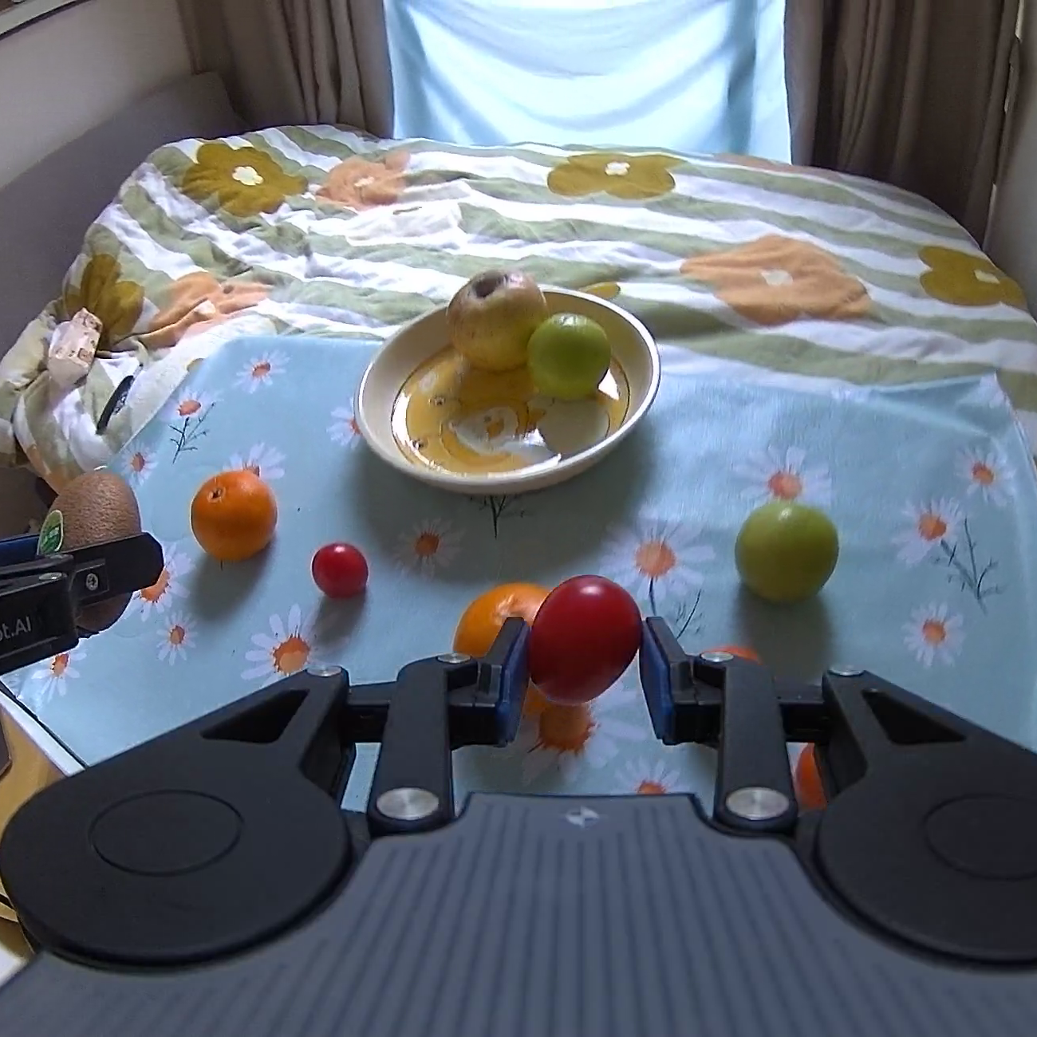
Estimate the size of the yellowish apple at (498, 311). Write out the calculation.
Real size: about 7.0 cm
Endpoints: (471, 364), (518, 272)
Size in pixels = sqrt((518 - 471)^2 + (364 - 272)^2) = 103 px
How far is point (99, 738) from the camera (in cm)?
24.4
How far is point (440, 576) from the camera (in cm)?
31.7
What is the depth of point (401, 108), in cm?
145.6
